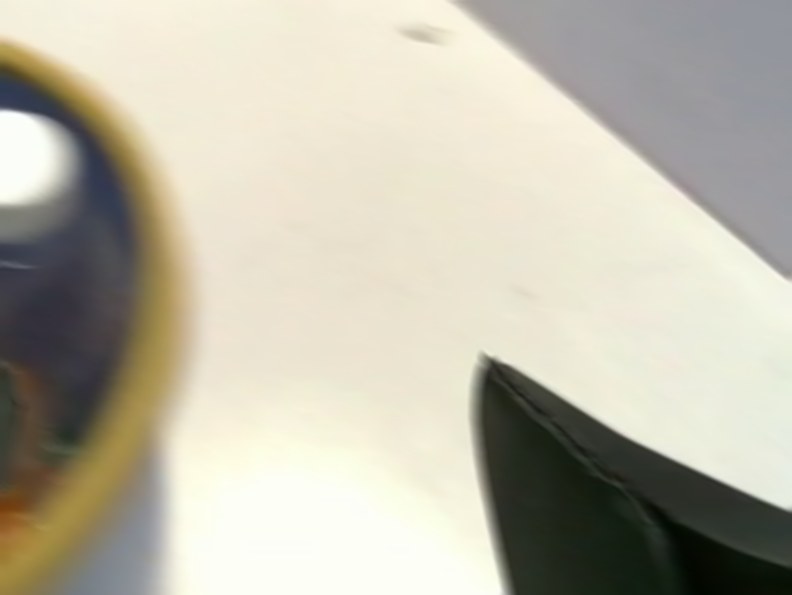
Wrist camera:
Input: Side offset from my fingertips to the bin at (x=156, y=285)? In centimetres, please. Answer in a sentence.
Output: I'd say 3.3 cm left.
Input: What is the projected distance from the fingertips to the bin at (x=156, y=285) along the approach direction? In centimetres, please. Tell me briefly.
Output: Still 8.7 cm.
